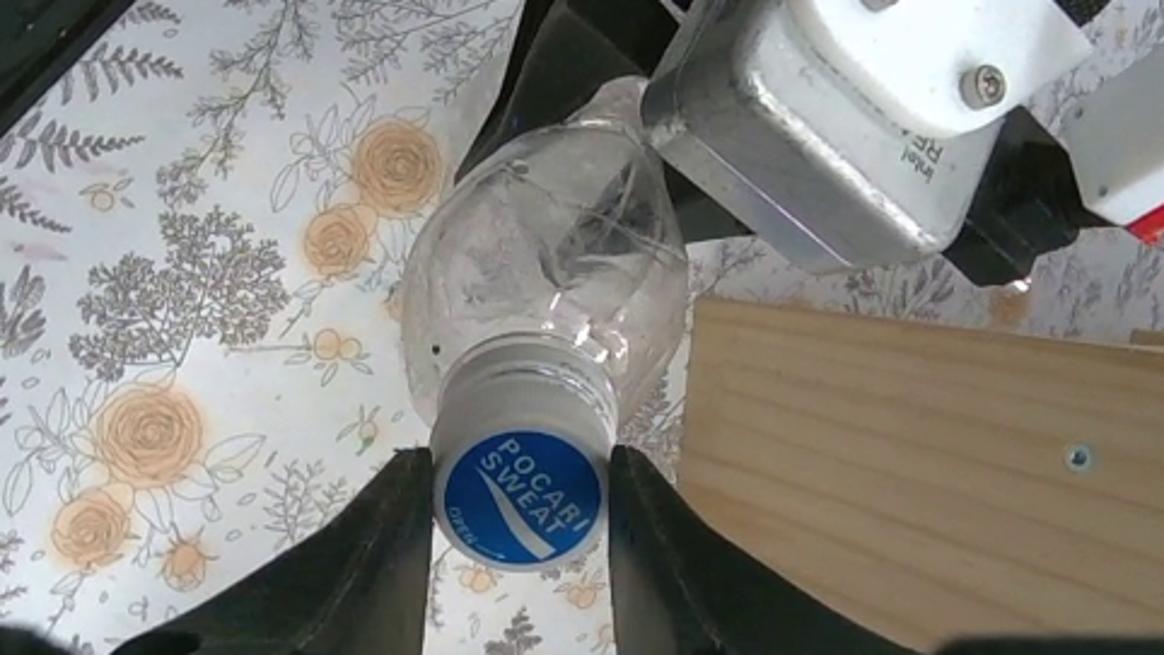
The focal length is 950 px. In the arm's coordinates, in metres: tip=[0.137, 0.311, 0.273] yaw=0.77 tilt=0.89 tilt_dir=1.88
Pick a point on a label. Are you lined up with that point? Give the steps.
Label: at (520, 494)
Where the gripper would land if lowered vertically: (520, 470)
Gap right in the image ≈ -0.001 m
Gap up in the image ≈ -0.003 m
Image right, in the arm's axes = (cos(yaw), sin(yaw)) = (cos(0.77), sin(0.77)) = (0.718, 0.696)
Image up, in the arm's axes = (-sin(yaw), cos(yaw)) = (-0.696, 0.718)
Move = gap right × image right + gap up × image up = -0.001 × (0.718, 0.696) + (-0.003) × (-0.696, 0.718) = (0.001, -0.003) m
New position = tip + move = (0.137, 0.311) + (0.001, -0.003) = (0.138, 0.308) m
Distance to move = √(0.001² + (-0.003)²) = 0.003 m
Lined up (within 0.02 m)? 0.003 < 0.02, so yes
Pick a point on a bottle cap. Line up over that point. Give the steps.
Bottle cap: at (525, 409)
Where the gripper would land if lowered vertically: (520, 470)
Gap right in the image ≈ -0.001 m
Gap up in the image ≈ 0.011 m
Image right, in the arm's axes = (cos(yaw), sin(yaw)) = (cos(0.77), sin(0.77)) = (0.718, 0.696)
Image up, in the arm's axes = (-sin(yaw), cos(yaw)) = (-0.696, 0.718)
Move = gap right × image right + gap up × image up = -0.001 × (0.718, 0.696) + 0.011 × (-0.696, 0.718) = (-0.008, 0.007) m
New position = tip + move = (0.137, 0.311) + (-0.008, 0.007) = (0.129, 0.318) m
Distance to move = √((-0.008)² + 0.007²) = 0.011 m
Lined up before moving (within 0.02 m)? 0.011 < 0.02, so yes
